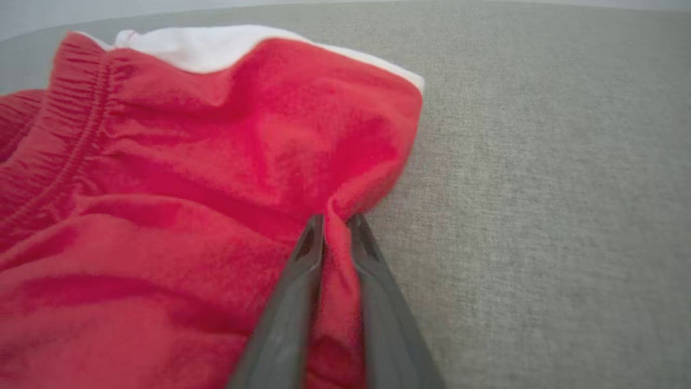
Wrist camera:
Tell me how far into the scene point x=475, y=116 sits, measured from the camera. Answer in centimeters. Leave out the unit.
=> 12.6
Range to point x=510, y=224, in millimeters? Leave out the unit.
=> 97
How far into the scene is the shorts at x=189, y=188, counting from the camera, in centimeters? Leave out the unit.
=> 11.0
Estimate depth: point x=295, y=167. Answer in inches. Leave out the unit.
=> 4.1
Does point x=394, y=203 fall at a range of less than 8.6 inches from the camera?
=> Yes.
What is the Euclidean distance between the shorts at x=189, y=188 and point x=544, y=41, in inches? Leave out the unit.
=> 8.4
